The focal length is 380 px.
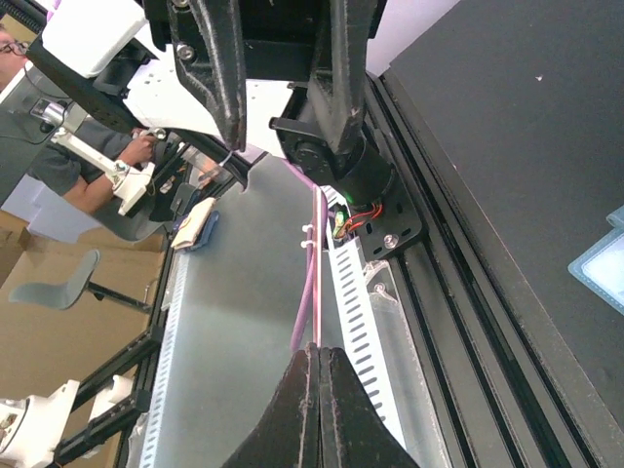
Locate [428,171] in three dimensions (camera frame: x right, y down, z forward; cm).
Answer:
(13.4, -7.1, 42.3)

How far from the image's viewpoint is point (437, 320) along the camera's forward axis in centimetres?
32.0

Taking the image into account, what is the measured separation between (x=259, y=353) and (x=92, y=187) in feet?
3.641

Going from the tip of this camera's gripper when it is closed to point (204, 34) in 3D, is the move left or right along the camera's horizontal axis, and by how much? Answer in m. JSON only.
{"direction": "left", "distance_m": 0.034}

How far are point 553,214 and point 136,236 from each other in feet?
5.021

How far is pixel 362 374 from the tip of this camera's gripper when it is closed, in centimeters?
27.1

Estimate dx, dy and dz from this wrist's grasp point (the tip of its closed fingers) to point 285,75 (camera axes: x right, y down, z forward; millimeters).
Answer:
(-14, -108, 83)

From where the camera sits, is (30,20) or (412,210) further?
(30,20)

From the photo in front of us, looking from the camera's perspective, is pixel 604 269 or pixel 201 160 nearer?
pixel 604 269

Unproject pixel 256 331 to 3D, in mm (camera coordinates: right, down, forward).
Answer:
(-66, 124, 493)

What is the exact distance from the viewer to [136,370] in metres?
0.692

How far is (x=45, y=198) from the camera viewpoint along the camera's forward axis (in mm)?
3329

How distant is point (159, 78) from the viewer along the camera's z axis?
40.9 cm

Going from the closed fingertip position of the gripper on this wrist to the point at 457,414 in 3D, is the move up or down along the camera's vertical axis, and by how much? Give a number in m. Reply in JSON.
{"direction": "down", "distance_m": 0.096}

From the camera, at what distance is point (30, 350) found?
7.655ft

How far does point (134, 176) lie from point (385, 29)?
994 mm

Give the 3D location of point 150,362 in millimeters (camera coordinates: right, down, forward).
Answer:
(-277, 223, 666)

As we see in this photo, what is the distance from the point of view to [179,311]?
682 millimetres

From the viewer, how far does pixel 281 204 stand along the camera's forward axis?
0.615 metres

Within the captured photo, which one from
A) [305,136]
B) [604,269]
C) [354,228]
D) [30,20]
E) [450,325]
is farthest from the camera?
[30,20]

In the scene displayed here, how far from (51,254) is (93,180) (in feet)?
8.068

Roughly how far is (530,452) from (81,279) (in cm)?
222.9

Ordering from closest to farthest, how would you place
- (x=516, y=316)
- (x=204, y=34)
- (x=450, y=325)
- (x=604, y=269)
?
(x=204, y=34) < (x=604, y=269) < (x=516, y=316) < (x=450, y=325)

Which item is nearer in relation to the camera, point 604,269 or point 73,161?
point 604,269

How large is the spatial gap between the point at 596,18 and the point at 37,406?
1.029m

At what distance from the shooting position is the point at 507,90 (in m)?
0.393

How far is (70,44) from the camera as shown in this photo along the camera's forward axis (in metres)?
0.358
